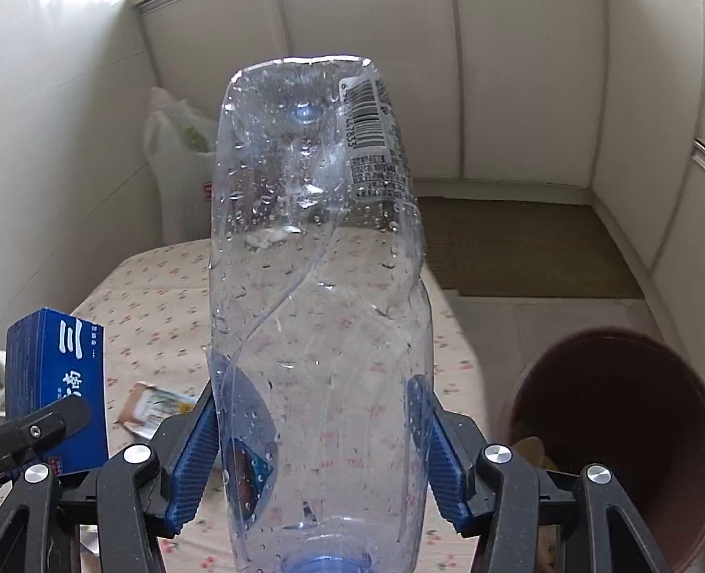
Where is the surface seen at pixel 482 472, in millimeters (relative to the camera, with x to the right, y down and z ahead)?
(31, 42, 73)

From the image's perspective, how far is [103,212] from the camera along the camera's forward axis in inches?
26.99

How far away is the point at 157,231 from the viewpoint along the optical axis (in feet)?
2.909

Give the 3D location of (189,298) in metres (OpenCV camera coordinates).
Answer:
(-0.215, 0.015, 0.450)

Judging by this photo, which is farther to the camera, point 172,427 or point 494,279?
point 494,279

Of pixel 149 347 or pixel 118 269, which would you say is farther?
pixel 118 269

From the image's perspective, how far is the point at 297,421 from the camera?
76 millimetres

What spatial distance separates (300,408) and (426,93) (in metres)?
0.900

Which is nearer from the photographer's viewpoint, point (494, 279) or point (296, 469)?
point (296, 469)

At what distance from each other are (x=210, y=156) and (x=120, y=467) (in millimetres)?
860

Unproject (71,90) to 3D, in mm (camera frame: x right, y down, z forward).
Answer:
(-599, -439, 531)

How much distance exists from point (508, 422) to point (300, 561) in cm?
23.3

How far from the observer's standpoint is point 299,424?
0.076 meters

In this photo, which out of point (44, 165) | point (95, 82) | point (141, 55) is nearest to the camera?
point (44, 165)

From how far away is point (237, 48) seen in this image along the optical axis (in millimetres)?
747

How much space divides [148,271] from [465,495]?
1.858ft

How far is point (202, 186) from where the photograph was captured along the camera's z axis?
823 mm

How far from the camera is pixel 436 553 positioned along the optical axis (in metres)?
0.210

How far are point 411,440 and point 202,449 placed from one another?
5.3cm

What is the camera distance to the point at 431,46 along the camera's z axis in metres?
0.711

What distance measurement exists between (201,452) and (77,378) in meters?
0.126

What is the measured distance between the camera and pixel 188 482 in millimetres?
71

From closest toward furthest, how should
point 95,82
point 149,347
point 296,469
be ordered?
point 296,469
point 149,347
point 95,82
